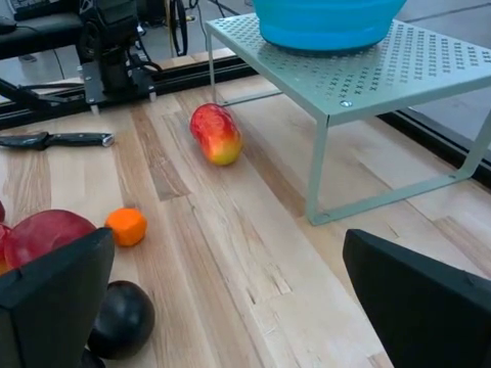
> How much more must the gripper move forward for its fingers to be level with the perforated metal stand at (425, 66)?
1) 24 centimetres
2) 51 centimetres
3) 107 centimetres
1) 24 centimetres
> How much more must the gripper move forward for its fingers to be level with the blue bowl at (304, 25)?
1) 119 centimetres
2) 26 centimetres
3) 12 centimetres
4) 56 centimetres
2) 26 centimetres
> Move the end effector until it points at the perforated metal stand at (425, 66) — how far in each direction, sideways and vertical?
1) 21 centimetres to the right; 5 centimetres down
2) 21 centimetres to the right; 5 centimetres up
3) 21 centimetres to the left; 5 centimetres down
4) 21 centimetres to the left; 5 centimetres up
2) 21 centimetres to the right; 5 centimetres up
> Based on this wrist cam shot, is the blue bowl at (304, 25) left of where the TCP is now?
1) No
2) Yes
1) No
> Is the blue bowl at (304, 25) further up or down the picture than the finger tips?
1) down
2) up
2) up
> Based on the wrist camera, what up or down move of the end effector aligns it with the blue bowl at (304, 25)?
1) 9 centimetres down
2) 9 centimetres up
2) 9 centimetres up
